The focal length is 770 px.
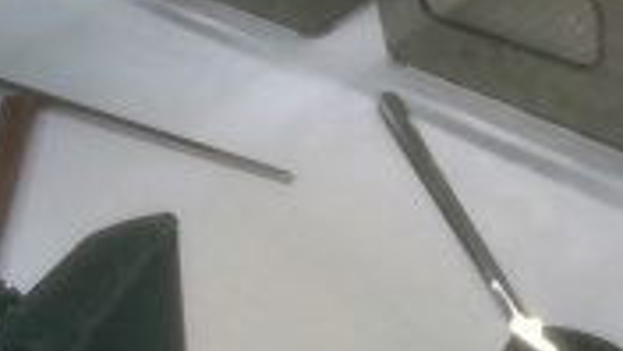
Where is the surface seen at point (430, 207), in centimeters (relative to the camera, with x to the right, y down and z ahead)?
(4.2, 1.1, 27.0)

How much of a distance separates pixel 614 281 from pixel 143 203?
0.180 metres

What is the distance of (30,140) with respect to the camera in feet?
1.199

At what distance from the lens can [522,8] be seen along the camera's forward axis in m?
0.272

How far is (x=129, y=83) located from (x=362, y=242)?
17.6 centimetres

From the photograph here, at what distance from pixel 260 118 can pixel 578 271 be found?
0.517ft

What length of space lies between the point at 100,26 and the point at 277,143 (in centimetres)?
17.4

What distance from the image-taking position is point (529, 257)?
0.795 feet

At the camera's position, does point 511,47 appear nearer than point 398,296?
No

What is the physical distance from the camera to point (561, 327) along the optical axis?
20.5 centimetres

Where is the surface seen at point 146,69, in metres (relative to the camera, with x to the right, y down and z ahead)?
(-0.081, -0.053, 0.395)

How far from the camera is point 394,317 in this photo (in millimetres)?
237

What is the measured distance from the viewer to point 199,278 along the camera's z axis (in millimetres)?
270

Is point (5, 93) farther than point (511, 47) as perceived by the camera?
Yes

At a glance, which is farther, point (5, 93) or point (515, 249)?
point (5, 93)

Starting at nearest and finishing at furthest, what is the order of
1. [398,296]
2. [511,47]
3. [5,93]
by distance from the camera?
[398,296]
[511,47]
[5,93]

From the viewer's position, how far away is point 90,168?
0.338 m

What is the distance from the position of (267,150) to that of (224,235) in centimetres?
4.9

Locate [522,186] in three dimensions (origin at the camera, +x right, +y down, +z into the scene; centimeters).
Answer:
(7.5, 0.4, 26.8)

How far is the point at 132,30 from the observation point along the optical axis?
0.432 metres

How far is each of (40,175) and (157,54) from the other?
9.6cm

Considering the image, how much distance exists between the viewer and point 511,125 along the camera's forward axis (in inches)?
11.57

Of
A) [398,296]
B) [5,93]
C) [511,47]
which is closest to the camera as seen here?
[398,296]
